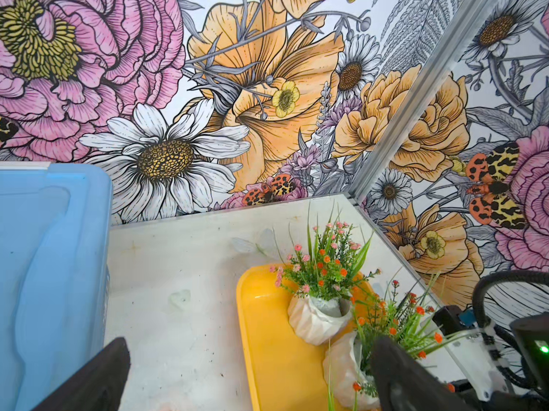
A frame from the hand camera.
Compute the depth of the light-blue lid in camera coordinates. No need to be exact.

8 in

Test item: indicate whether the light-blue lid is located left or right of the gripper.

left

